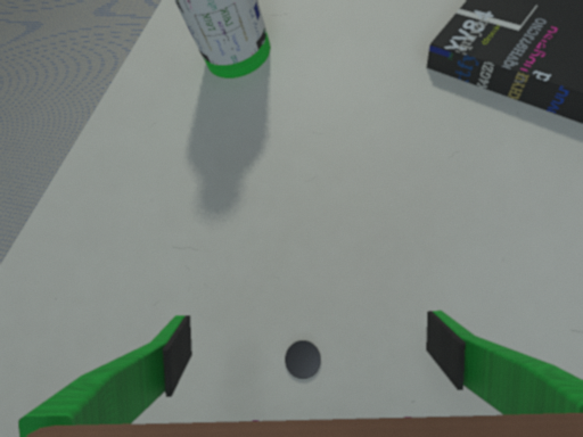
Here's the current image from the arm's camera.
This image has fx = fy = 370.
Q: Give the lateral move that would center the gripper on the surface at (346, 278).
A. 27 mm left
B. 27 mm right
A: B
Q: How much space is there between your fingertips and the coin seen at (303, 360)?
A. 38 mm
B. 23 mm
C. 61 mm
D. 98 mm
A: C
Q: Up or down, and how much, to bring the fingers in line with the surface at (551, 173) in the wrist camera picture?
A. 66 mm down
B. 66 mm up
A: B
Q: How far off is the surface at (448, 208) from the hand's fingertips?
A. 131 mm
B. 233 mm
A: A
Q: is the surface at (551, 173) more right than the gripper fingers
A. No
B. Yes
A: B
Q: remaining fingertip advance to the surface at (551, 173)?
A. 80 mm
B. 43 mm
A: A
